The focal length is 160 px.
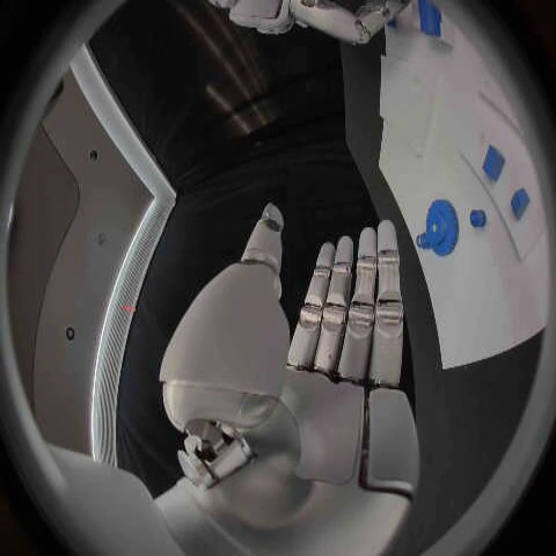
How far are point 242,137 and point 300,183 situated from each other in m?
0.572

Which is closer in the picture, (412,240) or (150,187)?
(412,240)

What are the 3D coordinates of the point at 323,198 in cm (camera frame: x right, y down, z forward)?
(24.2, -34.9, 79.3)

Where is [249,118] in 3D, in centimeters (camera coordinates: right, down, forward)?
(-20.8, -90.0, 87.5)

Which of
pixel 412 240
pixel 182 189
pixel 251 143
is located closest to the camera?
pixel 412 240

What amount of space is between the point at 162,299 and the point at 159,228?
68.8cm

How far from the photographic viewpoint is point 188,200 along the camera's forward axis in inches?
49.90

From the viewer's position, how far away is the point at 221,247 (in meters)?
0.888

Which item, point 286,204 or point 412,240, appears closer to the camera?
point 412,240

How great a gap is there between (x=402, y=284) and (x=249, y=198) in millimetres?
933

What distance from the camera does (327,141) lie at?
0.917 metres

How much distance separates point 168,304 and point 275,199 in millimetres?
867

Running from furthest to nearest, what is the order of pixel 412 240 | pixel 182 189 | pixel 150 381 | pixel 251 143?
pixel 182 189
pixel 251 143
pixel 150 381
pixel 412 240

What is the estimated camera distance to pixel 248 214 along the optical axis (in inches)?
36.11

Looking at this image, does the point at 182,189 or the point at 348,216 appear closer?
the point at 348,216

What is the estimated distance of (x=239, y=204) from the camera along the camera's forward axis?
3.222ft

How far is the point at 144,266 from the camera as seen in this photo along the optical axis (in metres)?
1.087

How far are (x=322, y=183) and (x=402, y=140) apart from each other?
2.251 feet

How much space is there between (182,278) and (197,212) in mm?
481

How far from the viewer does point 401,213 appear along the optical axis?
0.884 ft

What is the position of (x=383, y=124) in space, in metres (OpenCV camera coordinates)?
(0.239, -0.281, 0.243)

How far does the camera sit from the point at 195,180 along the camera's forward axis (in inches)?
50.16

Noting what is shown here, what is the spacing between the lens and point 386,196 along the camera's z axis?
32.9cm
